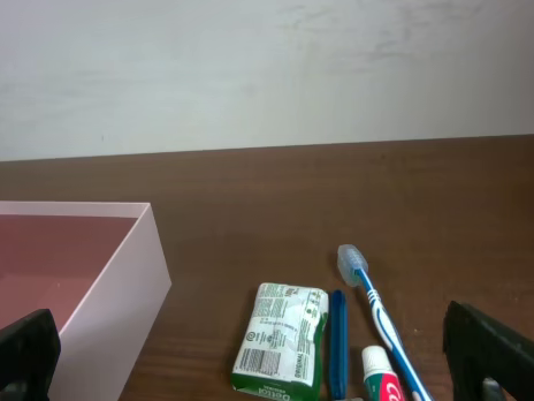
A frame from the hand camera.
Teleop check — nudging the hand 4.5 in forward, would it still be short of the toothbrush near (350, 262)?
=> yep
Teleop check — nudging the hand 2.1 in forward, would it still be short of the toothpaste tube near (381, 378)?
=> yep
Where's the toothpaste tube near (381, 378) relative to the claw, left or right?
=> right
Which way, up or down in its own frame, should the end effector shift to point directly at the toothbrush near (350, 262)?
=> down
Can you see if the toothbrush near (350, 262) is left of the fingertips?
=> nope
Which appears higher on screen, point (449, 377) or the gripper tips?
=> the gripper tips
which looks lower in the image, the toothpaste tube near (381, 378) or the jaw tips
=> the toothpaste tube near (381, 378)
